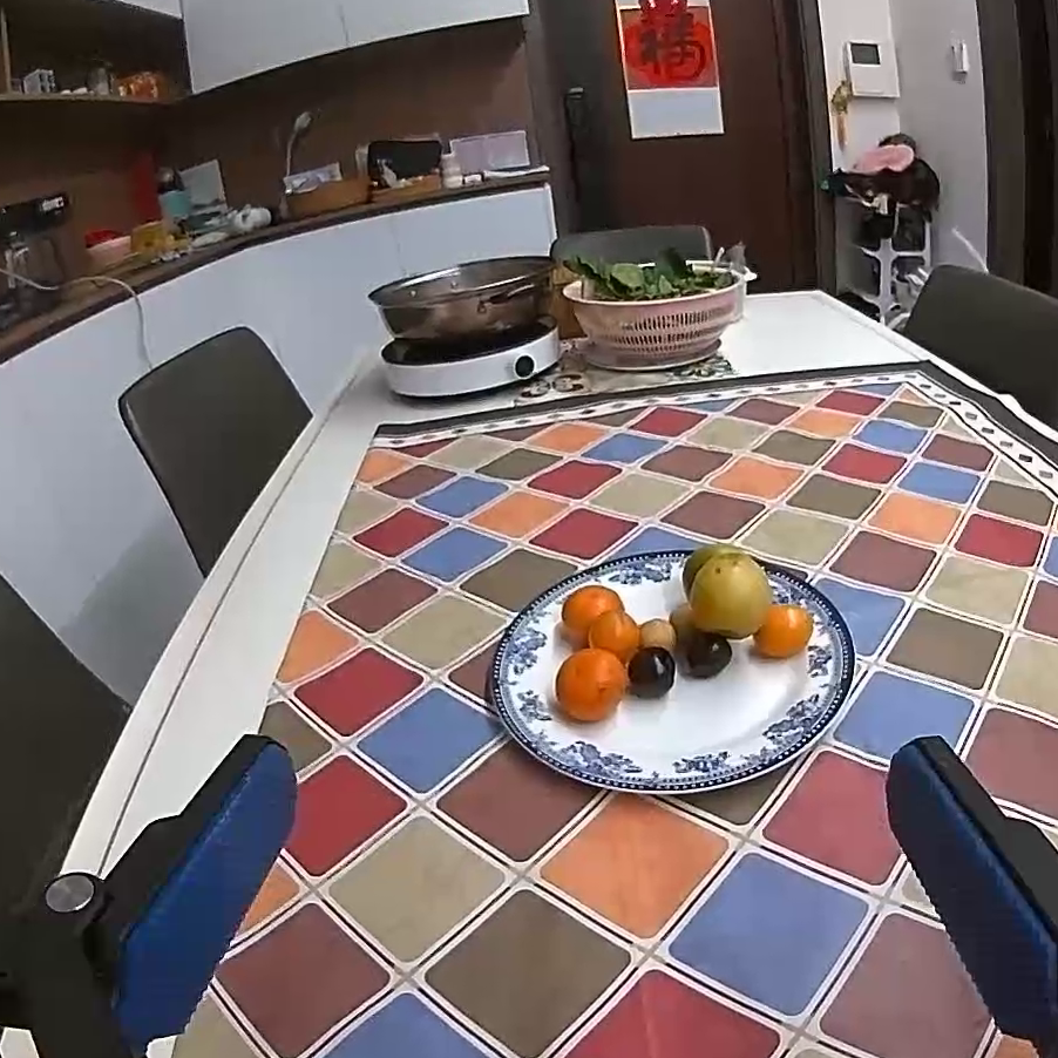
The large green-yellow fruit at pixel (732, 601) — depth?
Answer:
40.3 centimetres.
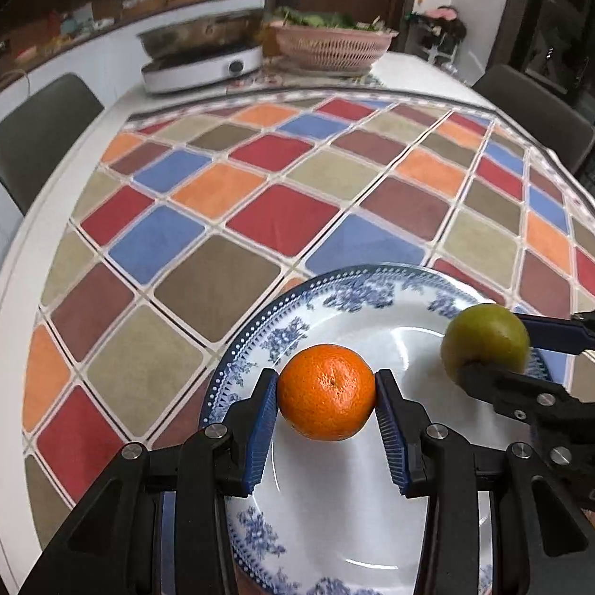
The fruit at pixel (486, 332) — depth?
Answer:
12.1 centimetres.
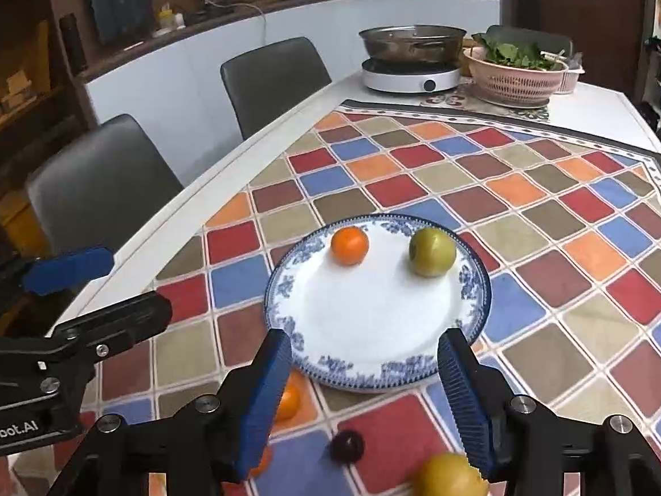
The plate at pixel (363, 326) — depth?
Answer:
31.4 centimetres.
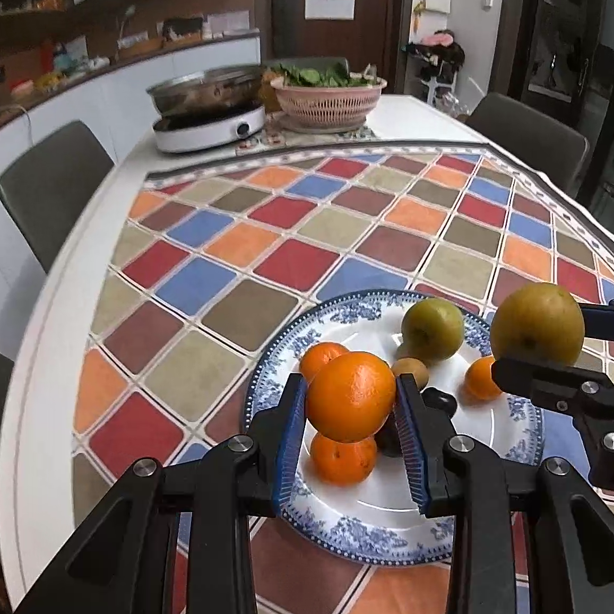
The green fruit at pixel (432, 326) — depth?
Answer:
22.8 centimetres.
